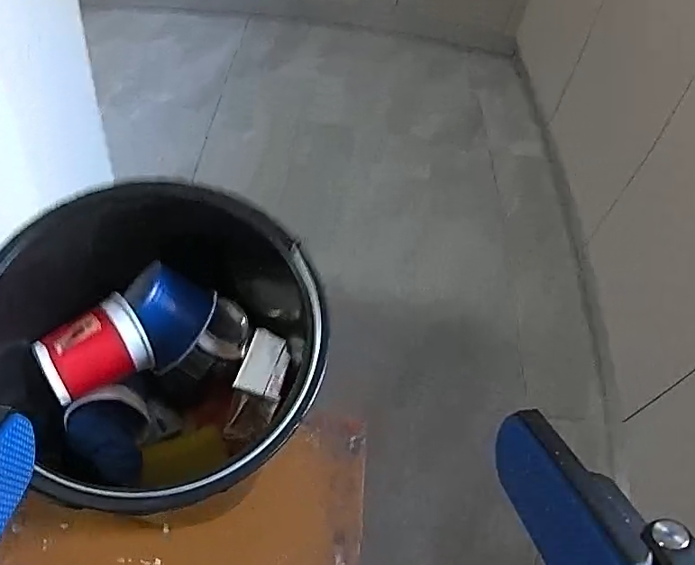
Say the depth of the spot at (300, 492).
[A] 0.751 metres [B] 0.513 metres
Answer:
B
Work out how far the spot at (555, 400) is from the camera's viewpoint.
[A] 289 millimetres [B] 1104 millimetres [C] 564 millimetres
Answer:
B
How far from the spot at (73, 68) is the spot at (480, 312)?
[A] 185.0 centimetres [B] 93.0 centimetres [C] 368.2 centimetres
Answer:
B
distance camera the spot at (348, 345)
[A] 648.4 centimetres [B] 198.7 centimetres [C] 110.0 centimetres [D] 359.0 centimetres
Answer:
C
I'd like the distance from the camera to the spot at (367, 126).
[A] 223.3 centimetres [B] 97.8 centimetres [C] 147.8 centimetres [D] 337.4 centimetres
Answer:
C
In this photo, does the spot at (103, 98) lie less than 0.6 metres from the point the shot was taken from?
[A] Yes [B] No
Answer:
B
